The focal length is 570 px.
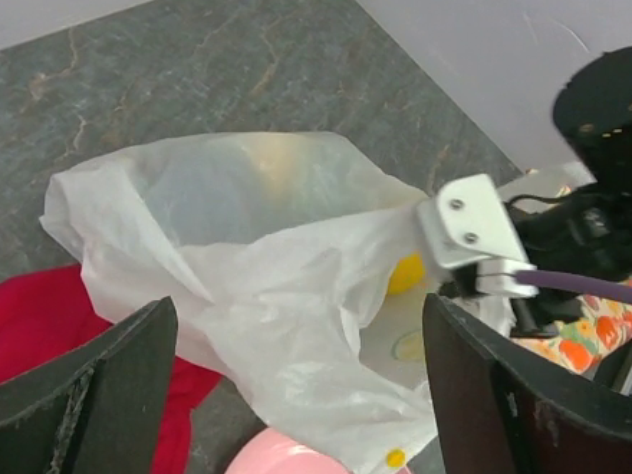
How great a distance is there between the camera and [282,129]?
0.662 metres

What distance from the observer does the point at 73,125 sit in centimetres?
54.6

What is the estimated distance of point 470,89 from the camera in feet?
2.821

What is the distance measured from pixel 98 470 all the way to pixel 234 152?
0.448 metres

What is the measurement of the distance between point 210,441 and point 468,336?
401 millimetres

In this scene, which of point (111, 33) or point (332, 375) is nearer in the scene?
point (332, 375)

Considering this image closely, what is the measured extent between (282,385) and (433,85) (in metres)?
0.632

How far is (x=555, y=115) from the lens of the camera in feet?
0.934

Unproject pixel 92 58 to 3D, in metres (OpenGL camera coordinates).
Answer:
(-0.238, 0.191, -0.592)

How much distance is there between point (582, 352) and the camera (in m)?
0.668

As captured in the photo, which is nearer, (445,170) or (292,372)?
(292,372)

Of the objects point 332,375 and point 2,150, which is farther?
point 2,150

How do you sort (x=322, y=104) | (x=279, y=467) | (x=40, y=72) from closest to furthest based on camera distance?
(x=279, y=467)
(x=40, y=72)
(x=322, y=104)

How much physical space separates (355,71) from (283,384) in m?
0.556

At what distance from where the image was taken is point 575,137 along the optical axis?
27.4 cm

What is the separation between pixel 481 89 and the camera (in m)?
0.850

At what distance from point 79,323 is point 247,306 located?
18.2 cm

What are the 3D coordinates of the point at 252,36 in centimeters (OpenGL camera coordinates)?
(-8.2, 25.5, -71.5)

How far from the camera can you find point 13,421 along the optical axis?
7.0cm

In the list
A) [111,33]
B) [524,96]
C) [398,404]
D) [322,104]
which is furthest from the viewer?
[524,96]

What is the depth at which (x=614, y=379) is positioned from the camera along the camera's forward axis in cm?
72.6

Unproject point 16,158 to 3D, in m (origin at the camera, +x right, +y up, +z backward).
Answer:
(-0.273, 0.071, -0.505)

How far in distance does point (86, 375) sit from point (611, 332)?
73.9 cm
